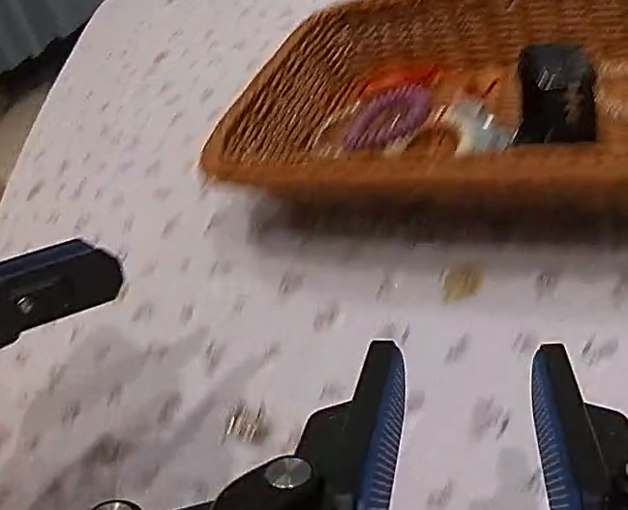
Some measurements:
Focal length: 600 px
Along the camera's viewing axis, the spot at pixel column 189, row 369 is 29.7 cm out.
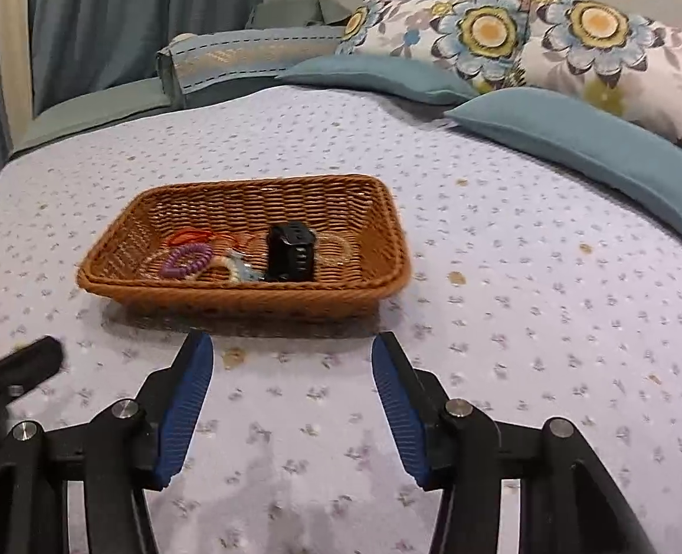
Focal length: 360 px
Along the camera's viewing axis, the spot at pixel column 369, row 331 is 30.3 cm out.
